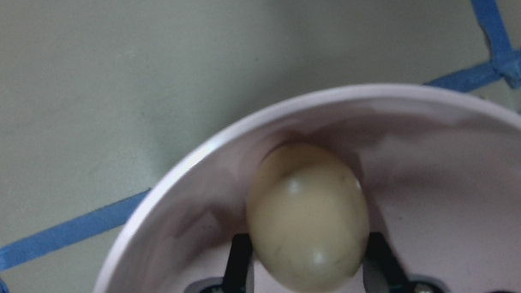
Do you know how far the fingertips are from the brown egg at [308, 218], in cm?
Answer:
3.2
